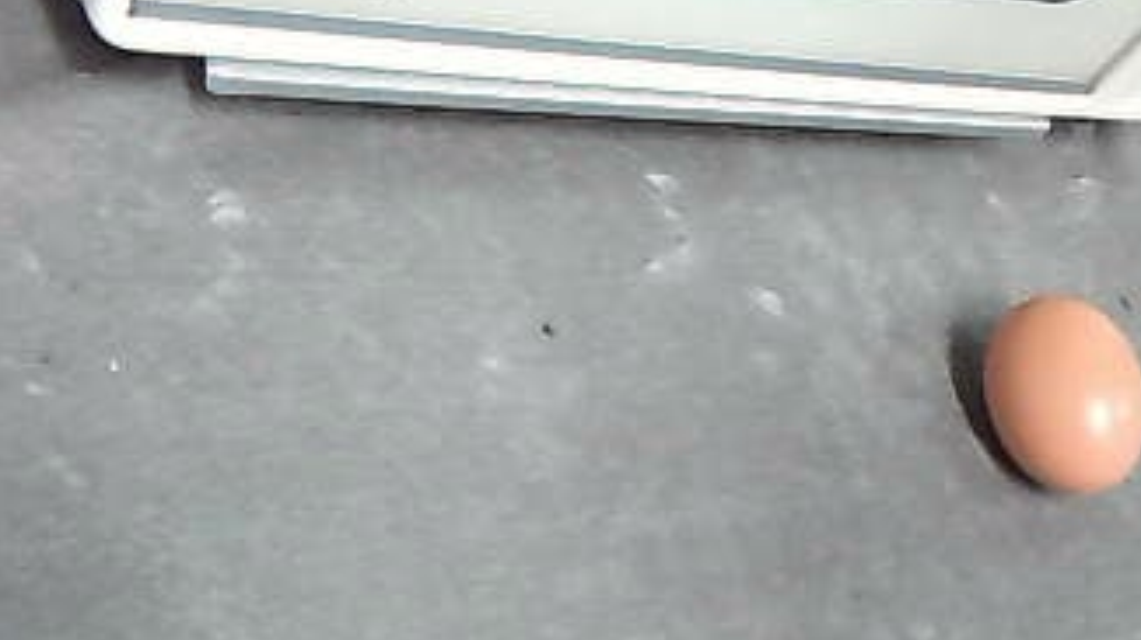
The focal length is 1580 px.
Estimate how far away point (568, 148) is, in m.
0.429
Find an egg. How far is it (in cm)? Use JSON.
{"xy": [1062, 372], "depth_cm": 44.5}
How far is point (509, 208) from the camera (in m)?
0.410
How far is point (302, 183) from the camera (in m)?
0.381
